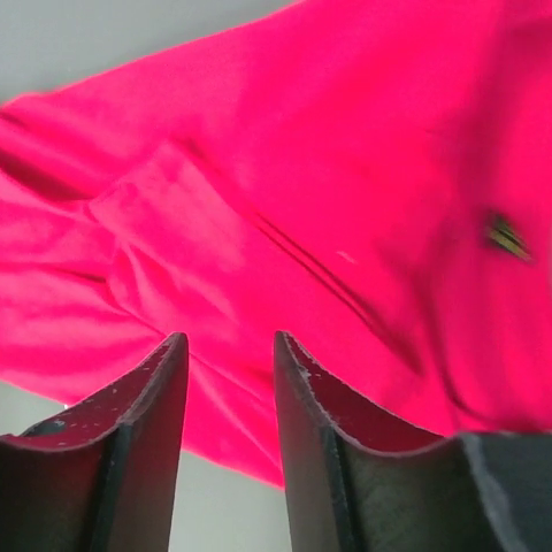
Q: What distance along the pointing axis separates the jaws from the red cloth at (293, 171)?
A: 96 millimeters.
Q: Compute the lateral displacement of the red cloth at (293, 171) from the center of the fingertips.
A: Right by 29 millimeters.
